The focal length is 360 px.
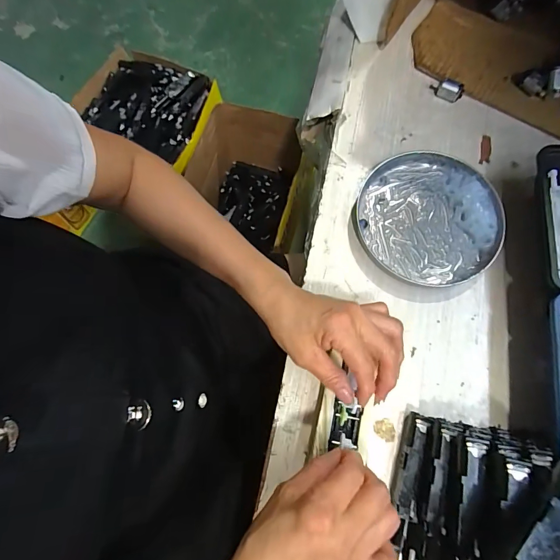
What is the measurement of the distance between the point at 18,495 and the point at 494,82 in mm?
566

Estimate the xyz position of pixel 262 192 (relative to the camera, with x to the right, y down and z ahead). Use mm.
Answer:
(-44, -227, 917)

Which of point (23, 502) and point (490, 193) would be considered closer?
point (23, 502)

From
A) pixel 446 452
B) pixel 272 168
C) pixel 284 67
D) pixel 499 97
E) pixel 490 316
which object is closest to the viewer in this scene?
pixel 446 452

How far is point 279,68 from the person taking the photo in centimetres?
132.4

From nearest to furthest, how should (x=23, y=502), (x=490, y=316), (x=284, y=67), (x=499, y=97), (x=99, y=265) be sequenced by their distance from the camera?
(x=23, y=502) → (x=99, y=265) → (x=490, y=316) → (x=499, y=97) → (x=284, y=67)

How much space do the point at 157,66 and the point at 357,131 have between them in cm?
58.5

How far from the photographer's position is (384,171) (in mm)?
385

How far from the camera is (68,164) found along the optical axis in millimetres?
229

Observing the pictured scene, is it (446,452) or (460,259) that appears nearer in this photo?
(446,452)

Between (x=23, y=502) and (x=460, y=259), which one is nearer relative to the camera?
(x=23, y=502)

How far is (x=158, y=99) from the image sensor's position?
74.9cm

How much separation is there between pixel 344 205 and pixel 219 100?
0.515 metres

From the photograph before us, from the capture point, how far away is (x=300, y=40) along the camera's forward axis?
128.6 cm

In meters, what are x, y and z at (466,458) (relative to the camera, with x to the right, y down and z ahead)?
(0.141, 0.134, 0.266)

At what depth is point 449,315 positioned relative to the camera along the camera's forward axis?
348 millimetres

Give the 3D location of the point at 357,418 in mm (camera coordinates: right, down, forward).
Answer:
(68, 118, 307)

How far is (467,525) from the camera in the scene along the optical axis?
0.841 feet

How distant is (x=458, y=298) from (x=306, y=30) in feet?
4.339

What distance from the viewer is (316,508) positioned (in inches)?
8.81

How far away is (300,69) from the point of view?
49.72 inches

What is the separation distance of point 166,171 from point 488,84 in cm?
38.5

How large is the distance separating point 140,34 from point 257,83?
53.3 centimetres
